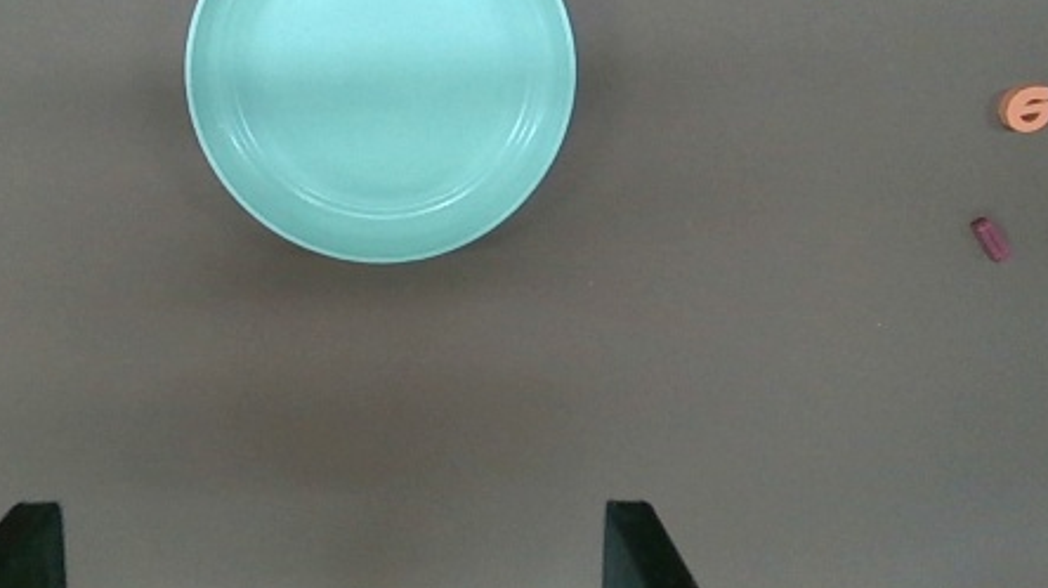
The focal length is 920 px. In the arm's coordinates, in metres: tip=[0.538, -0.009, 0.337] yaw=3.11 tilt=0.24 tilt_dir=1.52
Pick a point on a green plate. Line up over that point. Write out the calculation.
Green plate: at (383, 53)
Where the gripper would land: (375, 88)
Gap right in the picture ≈ 0.004 m
Gap up in the picture ≈ 0.018 m
Picture right, in the arm's axes = (cos(yaw), sin(yaw)) = (cos(3.11), sin(3.11)) = (-1.000, 0.032)
Picture up, in the arm's axes = (-sin(yaw), cos(yaw)) = (-0.032, -1.000)
Move = gap right · picture right + gap up · picture up = 0.004 · (-1.000, 0.032) + 0.018 · (-0.032, -1.000) = (-0.005, -0.018) m
Target = tip + move = (0.538, -0.009) + (-0.005, -0.018) = (0.533, -0.027) m
Distance to move = √((-0.005)² + (-0.018)²) = 0.019 m
Lined up before the move (within 0.02 m)? 0.019 < 0.02, so yes
